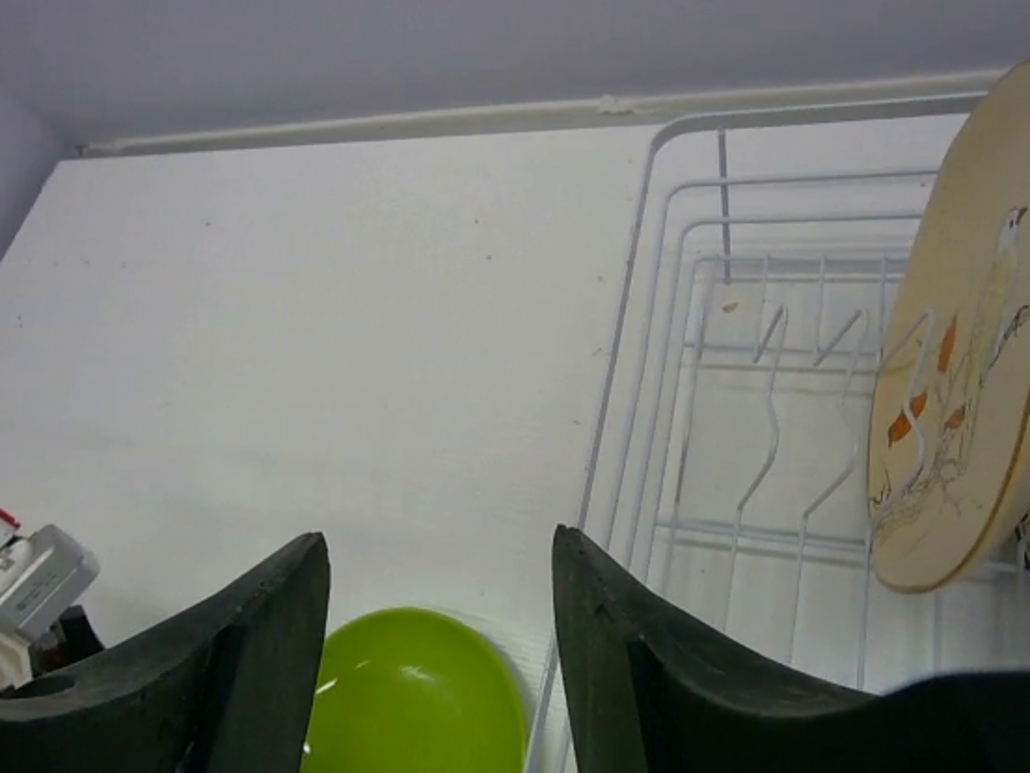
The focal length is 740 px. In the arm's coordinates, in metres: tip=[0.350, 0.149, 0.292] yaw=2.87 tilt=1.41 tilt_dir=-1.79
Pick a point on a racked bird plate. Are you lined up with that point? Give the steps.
Racked bird plate: at (965, 336)
Spot straight below the gripper: (637, 739)
Gap right in the image ~ 0.162 m
Gap up in the image ~ 0.125 m
Image right, in the arm's axes = (cos(yaw), sin(yaw)) = (cos(2.87), sin(2.87)) = (-0.963, 0.268)
Image up, in the arm's axes = (-sin(yaw), cos(yaw)) = (-0.268, -0.963)
Move = gap right * image right + gap up * image up = 0.162 * (-0.963, 0.268) + 0.125 * (-0.268, -0.963) = (-0.190, -0.077) m
Target = tip + move = (0.350, 0.149) + (-0.190, -0.077) = (0.160, 0.072) m
Length of the move = sqrt((-0.190)**2 + (-0.077)**2) = 0.205 m
Lined up (within 0.02 m)? 0.205 >= 0.02, so no
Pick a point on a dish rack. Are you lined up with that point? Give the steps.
Dish rack: at (686, 336)
Spot straight below the gripper: (637, 739)
Gap right in the image ~ 0.060 m
Gap up in the image ~ 0.227 m
Image right, in the arm's axes = (cos(yaw), sin(yaw)) = (cos(2.87), sin(2.87)) = (-0.963, 0.268)
Image up, in the arm's axes = (-sin(yaw), cos(yaw)) = (-0.268, -0.963)
Move = gap right * image right + gap up * image up = 0.060 * (-0.963, 0.268) + 0.227 * (-0.268, -0.963) = (-0.119, -0.203) m
Target = tip + move = (0.350, 0.149) + (-0.119, -0.203) = (0.231, -0.054) m
Length of the move = sqrt((-0.119)**2 + (-0.203)**2) = 0.235 m
Lined up (within 0.02 m)? 0.235 >= 0.02, so no
